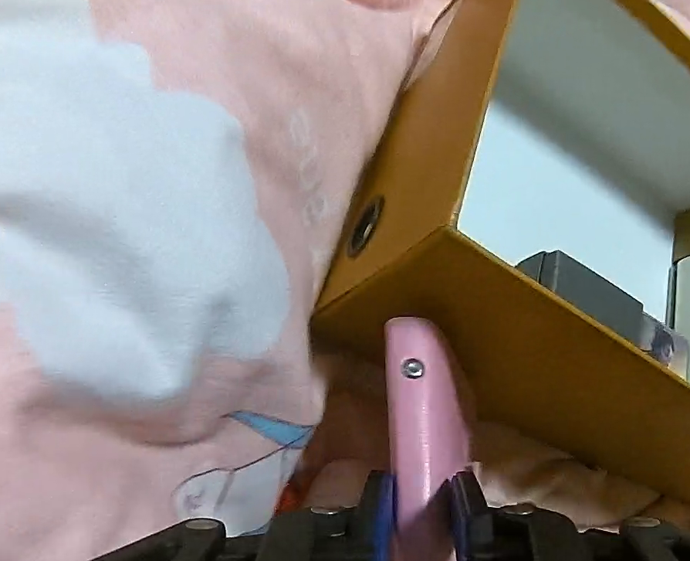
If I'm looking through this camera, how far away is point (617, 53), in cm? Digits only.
29.5
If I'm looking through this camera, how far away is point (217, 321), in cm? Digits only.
14.8
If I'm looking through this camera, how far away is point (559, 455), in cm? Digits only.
27.8
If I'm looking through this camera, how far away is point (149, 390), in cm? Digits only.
13.0
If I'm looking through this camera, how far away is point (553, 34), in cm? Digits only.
30.3
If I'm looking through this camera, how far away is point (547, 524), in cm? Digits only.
9.4
